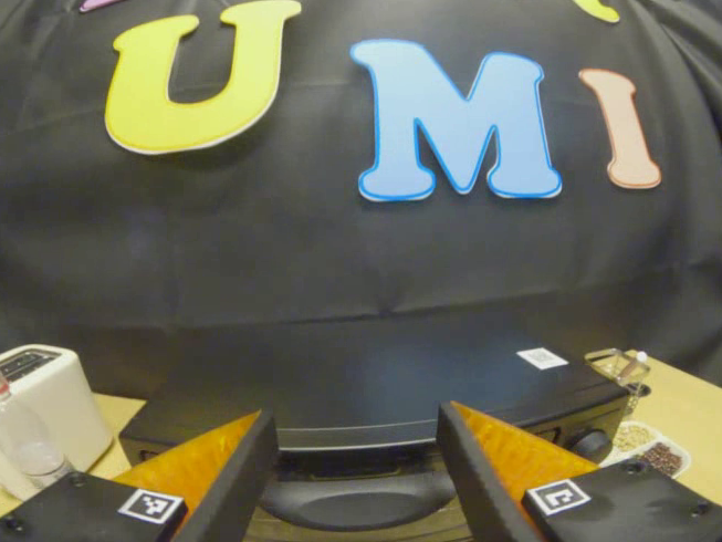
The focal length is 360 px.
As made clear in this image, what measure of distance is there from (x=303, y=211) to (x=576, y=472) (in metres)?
0.490

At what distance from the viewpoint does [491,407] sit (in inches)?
8.27

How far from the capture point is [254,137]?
48.6 centimetres

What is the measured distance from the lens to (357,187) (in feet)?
1.703

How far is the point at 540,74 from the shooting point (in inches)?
21.45

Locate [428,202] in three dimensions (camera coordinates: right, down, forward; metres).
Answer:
(0.106, -0.119, 0.533)

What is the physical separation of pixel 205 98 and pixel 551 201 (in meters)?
0.621

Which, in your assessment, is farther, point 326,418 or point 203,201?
point 203,201

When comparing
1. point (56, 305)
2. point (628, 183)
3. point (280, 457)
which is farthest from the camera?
point (628, 183)

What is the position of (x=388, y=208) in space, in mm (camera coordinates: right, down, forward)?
(42, -107, 527)

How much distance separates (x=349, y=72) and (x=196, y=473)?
1.990ft

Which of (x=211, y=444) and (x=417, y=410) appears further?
(x=417, y=410)

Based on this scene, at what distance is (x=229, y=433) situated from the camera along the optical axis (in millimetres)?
125

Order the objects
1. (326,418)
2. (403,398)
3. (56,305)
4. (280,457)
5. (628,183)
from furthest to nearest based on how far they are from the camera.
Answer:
(628,183)
(56,305)
(403,398)
(326,418)
(280,457)

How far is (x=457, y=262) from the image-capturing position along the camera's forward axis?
547 millimetres

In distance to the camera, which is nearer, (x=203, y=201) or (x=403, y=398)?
(x=403, y=398)

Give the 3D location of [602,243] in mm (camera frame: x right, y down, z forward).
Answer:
(471, -54, 572)

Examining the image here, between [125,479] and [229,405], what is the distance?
15.1 cm

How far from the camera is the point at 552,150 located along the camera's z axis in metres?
0.553

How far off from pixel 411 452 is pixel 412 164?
466 mm

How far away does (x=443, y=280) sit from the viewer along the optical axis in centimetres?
54.7

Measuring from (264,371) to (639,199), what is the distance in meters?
0.797

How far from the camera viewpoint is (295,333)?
376 mm
